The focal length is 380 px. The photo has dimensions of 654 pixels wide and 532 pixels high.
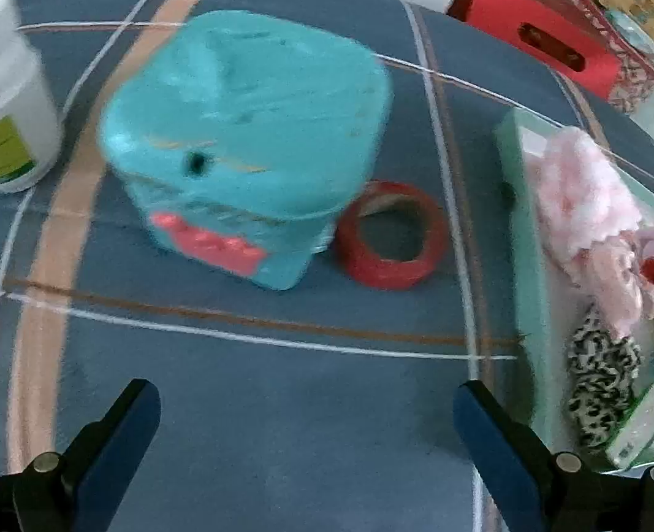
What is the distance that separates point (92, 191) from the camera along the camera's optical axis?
16.1 centimetres

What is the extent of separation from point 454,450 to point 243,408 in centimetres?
10.0

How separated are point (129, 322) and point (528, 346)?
0.191 metres

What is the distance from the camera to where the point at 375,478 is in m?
0.142

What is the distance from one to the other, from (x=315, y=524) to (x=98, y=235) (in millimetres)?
162

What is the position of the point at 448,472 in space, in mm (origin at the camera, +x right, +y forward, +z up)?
(58, 150, -95)

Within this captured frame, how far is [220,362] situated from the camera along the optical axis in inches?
5.79

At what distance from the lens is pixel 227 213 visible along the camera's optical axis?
107 millimetres

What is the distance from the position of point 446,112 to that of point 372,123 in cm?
17.1

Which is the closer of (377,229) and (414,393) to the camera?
(414,393)

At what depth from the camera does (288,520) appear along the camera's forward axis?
12.7 cm

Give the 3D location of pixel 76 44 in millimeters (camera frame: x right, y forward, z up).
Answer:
(-180, 196, 166)

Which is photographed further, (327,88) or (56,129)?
(56,129)

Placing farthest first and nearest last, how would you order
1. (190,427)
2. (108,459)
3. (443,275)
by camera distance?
(443,275), (190,427), (108,459)

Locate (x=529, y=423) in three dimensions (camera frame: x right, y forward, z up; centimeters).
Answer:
(9.9, 15.2, -7.4)

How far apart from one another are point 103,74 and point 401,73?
21.1cm

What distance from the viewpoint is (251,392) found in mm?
145

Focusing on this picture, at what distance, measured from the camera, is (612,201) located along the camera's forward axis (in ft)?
0.563

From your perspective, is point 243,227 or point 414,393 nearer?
point 243,227

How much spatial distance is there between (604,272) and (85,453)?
8.52 inches

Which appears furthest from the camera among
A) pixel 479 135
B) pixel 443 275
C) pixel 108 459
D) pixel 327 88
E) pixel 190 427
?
pixel 479 135

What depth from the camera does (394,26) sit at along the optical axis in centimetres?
28.9

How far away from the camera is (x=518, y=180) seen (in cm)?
20.5
